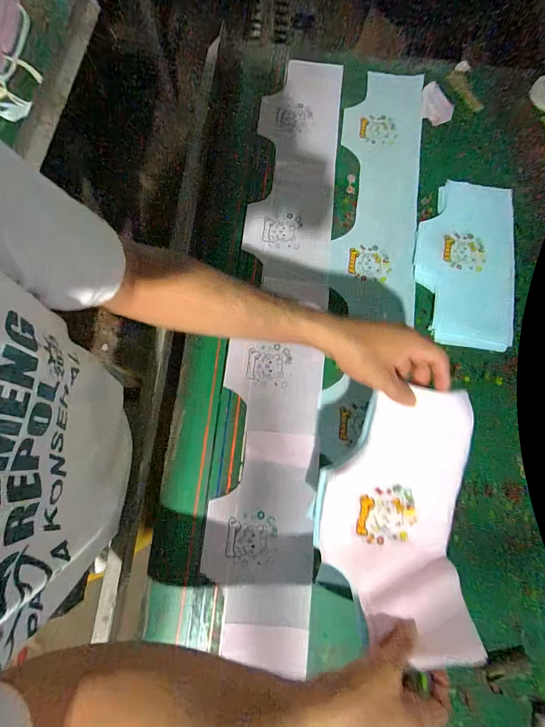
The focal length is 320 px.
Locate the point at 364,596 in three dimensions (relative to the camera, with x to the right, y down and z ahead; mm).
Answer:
(106, 268, 374)

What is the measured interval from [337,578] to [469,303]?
50.8 cm

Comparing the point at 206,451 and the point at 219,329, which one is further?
the point at 206,451

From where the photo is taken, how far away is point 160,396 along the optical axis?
543mm

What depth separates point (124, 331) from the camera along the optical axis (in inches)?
20.25

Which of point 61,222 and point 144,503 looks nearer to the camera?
point 61,222

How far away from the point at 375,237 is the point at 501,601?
2.086 feet

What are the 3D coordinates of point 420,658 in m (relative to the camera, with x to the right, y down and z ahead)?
(0.157, 0.314, 0.346)

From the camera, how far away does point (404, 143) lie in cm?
68.6

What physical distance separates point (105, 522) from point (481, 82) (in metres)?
1.14

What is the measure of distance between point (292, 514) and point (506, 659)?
1.168 ft

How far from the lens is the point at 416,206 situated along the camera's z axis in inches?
25.20

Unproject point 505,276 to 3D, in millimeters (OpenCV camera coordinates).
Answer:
(413, -154, 576)

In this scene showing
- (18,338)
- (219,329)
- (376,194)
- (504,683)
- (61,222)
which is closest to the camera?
(18,338)

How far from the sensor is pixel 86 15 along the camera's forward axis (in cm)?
85.0

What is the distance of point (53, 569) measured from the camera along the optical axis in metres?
0.27

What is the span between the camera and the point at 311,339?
1.166 feet

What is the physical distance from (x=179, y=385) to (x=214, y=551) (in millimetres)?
262

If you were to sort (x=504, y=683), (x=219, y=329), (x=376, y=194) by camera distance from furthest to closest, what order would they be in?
(x=376, y=194) → (x=504, y=683) → (x=219, y=329)

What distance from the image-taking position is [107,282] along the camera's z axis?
0.31 meters

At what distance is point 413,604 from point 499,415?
348 mm

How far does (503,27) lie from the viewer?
2.229ft

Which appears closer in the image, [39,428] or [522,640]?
[39,428]
